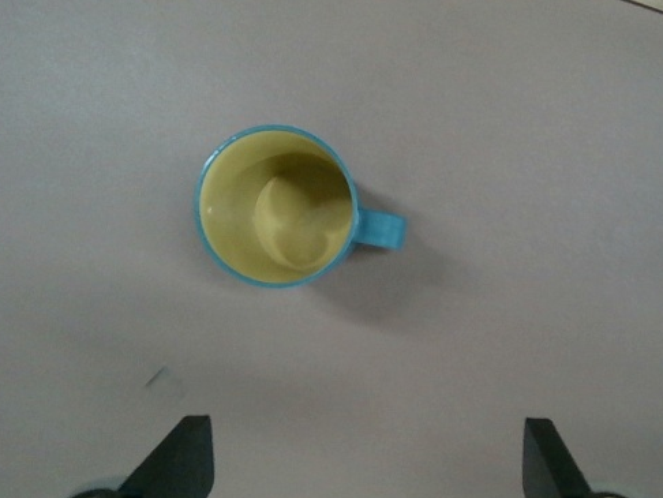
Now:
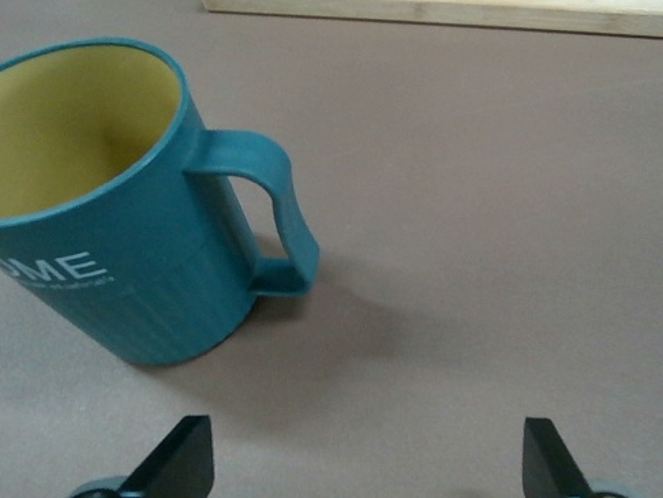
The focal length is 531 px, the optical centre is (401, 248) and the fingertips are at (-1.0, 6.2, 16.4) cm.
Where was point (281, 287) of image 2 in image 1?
[375, 243]
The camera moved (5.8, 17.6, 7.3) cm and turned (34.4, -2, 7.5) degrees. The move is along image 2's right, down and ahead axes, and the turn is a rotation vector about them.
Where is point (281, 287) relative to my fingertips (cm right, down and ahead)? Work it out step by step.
Match in image 1: (375, 243)
Lens distortion: small
Corrected for the turn = (375, 243) rotated by (-34.4, 2, -7.5) degrees = (415, 606)
Disparity in y = 606 - 287 = 319 px
Pixels from centre = 606 - 248 = 358 px
Depth = (focal length * move down - pixels from centre * move ahead) / disparity = (531 * 17.6 - 358 * 7.3) / 319 = (9345.6 - 2613.4) / 319 = 6732.2 / 319 = 21.1 cm
Right of the camera = (x - centre x) * depth / focal length = (281 - 401) * 21.1 / 531 = -4.8 cm
Down from the camera = (y - centre y) * depth / focal length = (287 - 248) * 21.1 / 531 = 1.5 cm
From the fingertips = (right, down, depth) - fingertips = (-4.8, 1.5, 21.1) - (-1.0, 6.2, 16.4) = (-3.8, -4.7, 4.7) cm
If I closed now, would that point be between the fingertips? no
